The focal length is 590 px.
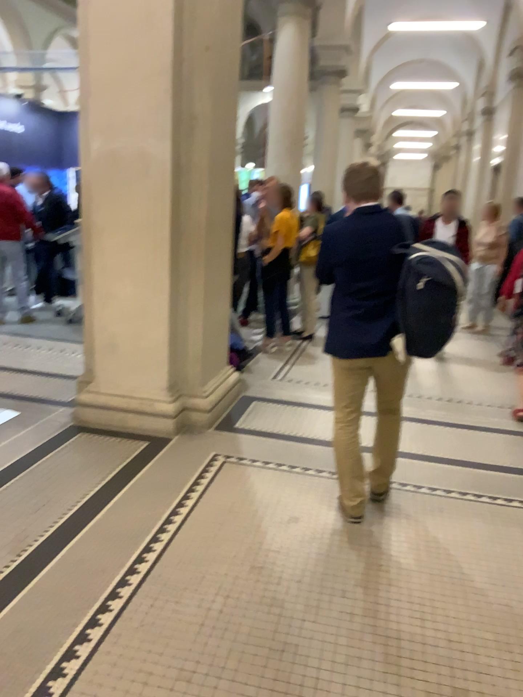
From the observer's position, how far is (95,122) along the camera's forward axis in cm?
357

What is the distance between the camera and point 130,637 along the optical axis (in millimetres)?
2051

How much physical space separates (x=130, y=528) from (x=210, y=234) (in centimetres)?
195

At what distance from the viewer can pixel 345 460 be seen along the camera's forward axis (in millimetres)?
2814

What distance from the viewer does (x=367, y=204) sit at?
8.75 ft

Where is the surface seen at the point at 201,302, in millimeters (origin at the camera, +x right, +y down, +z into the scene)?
(-406, -294, 3893)

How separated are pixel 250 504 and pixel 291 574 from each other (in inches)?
24.0

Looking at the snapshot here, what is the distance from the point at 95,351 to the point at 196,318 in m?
0.71

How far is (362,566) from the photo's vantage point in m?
2.52

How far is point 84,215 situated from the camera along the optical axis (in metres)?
3.75

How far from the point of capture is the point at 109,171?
3.62m

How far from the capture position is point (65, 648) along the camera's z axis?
199 centimetres

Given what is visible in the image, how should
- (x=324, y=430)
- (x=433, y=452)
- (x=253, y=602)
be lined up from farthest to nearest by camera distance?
(x=324, y=430) > (x=433, y=452) > (x=253, y=602)

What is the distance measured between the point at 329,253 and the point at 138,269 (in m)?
1.50

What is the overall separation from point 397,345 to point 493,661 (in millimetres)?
1264

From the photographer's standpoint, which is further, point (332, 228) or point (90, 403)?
point (90, 403)

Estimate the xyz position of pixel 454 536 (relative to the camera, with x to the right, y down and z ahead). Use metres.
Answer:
(0.92, 0.91, 2.81)

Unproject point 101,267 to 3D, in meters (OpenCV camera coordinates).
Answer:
(-1.04, -0.51, 3.77)

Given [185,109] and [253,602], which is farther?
[185,109]

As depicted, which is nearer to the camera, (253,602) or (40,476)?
(253,602)

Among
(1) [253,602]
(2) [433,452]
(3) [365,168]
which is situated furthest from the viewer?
(2) [433,452]

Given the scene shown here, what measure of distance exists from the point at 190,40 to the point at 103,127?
73 centimetres

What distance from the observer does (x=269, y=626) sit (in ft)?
7.02
